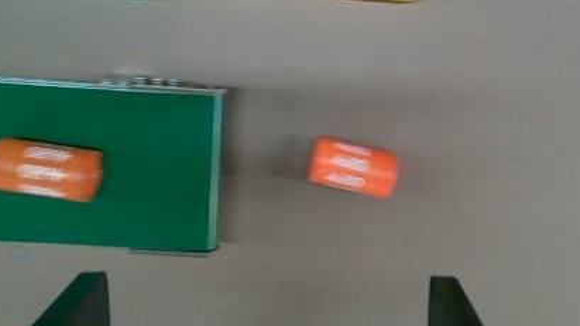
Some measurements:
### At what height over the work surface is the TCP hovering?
0.396m.

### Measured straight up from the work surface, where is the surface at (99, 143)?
0.068m.

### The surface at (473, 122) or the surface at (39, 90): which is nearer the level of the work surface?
The surface at (473, 122).

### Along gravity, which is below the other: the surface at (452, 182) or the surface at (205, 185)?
The surface at (452, 182).

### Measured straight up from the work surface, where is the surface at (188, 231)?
0.067m.

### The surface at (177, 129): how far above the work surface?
0.067m.

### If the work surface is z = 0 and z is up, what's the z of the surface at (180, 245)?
0.067m.

